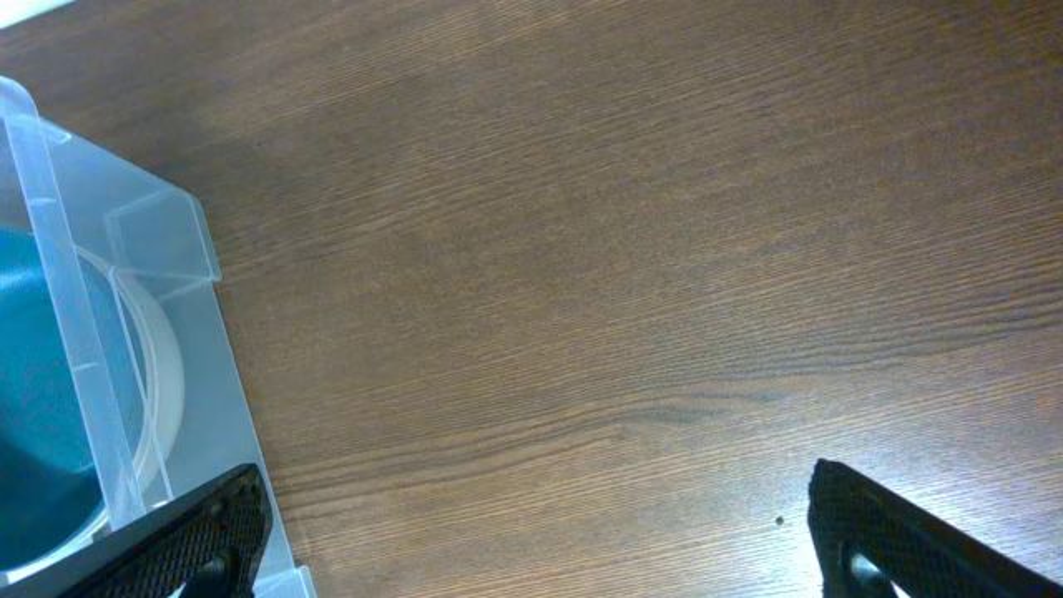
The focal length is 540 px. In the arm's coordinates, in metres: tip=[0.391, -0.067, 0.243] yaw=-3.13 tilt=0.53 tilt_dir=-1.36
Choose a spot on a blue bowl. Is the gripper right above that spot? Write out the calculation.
Blue bowl: at (50, 487)
Spot straight below the gripper: (574, 389)
Error right in the picture ≈ -0.346 m
Error up in the picture ≈ -0.069 m
Picture right, in the arm's axes = (cos(yaw), sin(yaw)) = (cos(-3.13), sin(-3.13)) = (-1.000, -0.012)
Picture up, in the arm's axes = (-sin(yaw), cos(yaw)) = (0.012, -1.000)
Move = error right × picture right + error up × picture up = -0.346 × (-1.000, -0.012) + (-0.069) × (0.012, -1.000) = (0.345, 0.073) m
New position = tip + move = (0.391, -0.067) + (0.345, 0.073) = (0.736, 0.006) m
Distance to move = √(0.345² + 0.073²) = 0.353 m
Lined up (within 0.02 m)? 0.353 ≥ 0.02, so no
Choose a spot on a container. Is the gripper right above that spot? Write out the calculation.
Container: at (112, 223)
Spot straight below the gripper: (574, 389)
Error right in the picture ≈ -0.257 m
Error up in the picture ≈ 0.094 m
Picture right, in the arm's axes = (cos(yaw), sin(yaw)) = (cos(-3.13), sin(-3.13)) = (-1.000, -0.012)
Picture up, in the arm's axes = (-sin(yaw), cos(yaw)) = (0.012, -1.000)
Move = error right × picture right + error up × picture up = -0.257 × (-1.000, -0.012) + 0.094 × (0.012, -1.000) = (0.258, -0.091) m
New position = tip + move = (0.391, -0.067) + (0.258, -0.091) = (0.649, -0.158) m
Distance to move = √(0.258² + (-0.091)²) = 0.274 m
Lined up (within 0.02 m)? 0.274 ≥ 0.02, so no
